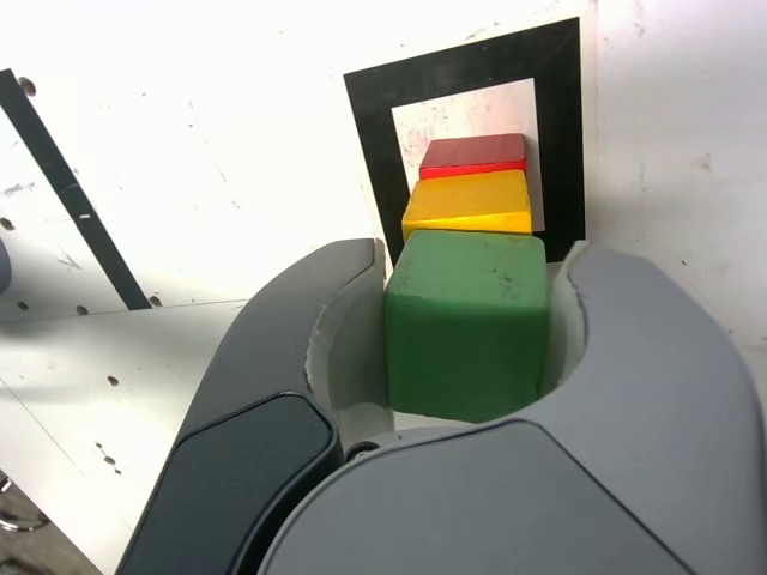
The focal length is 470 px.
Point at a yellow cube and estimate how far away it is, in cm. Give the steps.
Location: (475, 203)
Endpoints: (406, 209), (529, 201)
Apparent size = sqrt((529 - 406)^2 + (209 - 201)^2) = 123 px
Real size ≈ 4.0 cm
Distance from the camera = focal length * real size / apparent size = 470 * 4.0 / 123 = 15.3 cm
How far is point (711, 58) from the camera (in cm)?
17.6
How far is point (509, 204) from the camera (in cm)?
14.9
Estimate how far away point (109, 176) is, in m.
0.260
